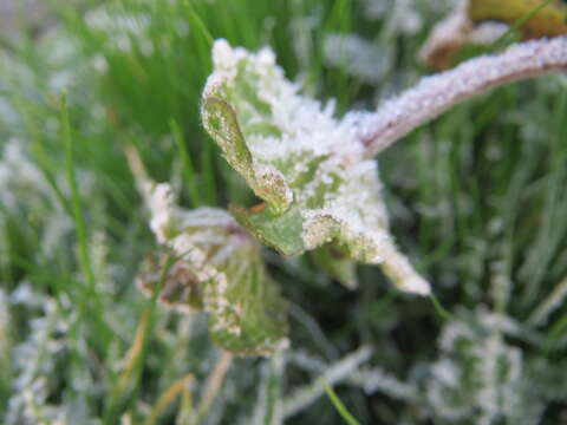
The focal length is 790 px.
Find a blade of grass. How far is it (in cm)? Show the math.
Location: (186, 164)
Opposite edges: (173, 118), (197, 206)
Size in the image = sqrt((197 - 173)^2 + (206 - 118)^2) = 91 px
Actual size ≈ 1.5 cm
Depth = focal length * actual size / size in the image = 790 * 1.5 / 91 = 13.0 cm
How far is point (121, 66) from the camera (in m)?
0.17
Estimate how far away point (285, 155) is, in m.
0.11
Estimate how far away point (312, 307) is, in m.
0.16
